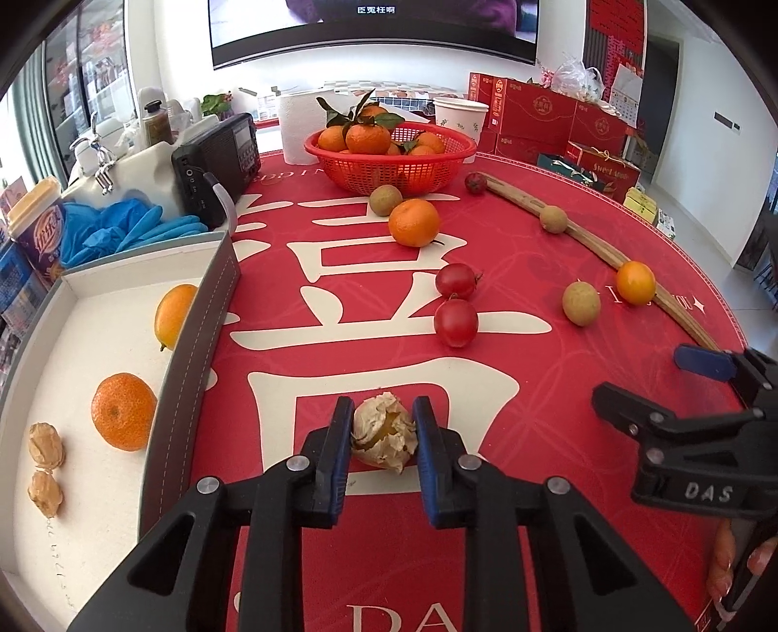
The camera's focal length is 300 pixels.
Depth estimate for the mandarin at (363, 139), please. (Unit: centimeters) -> About 22 cm
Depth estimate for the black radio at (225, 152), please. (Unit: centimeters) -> About 22 cm
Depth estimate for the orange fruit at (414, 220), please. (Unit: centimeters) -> About 19 cm
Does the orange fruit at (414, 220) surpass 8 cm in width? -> No
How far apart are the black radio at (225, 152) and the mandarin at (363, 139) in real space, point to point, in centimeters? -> About 14 cm
